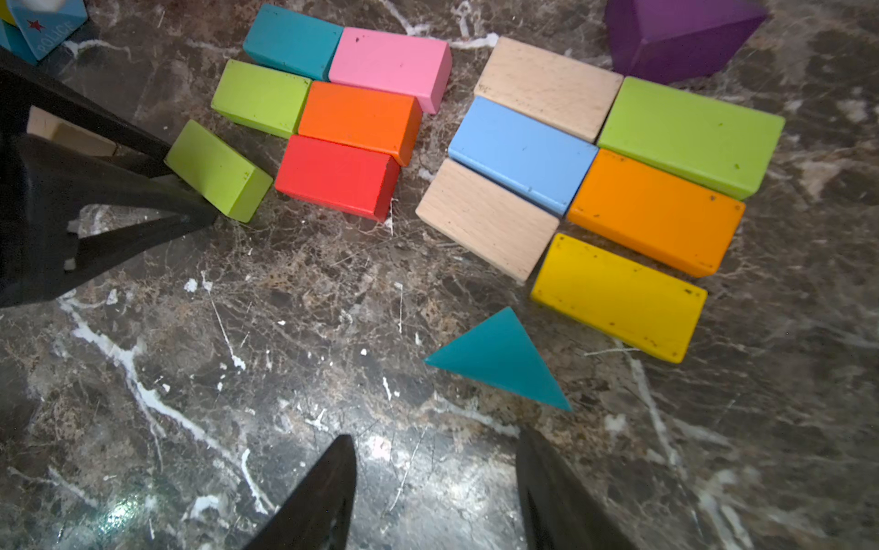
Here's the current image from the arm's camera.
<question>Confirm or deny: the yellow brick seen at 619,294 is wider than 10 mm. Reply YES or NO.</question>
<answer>YES.</answer>
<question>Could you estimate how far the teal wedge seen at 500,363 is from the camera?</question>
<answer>115 mm.</answer>
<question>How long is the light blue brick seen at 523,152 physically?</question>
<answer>60 mm.</answer>
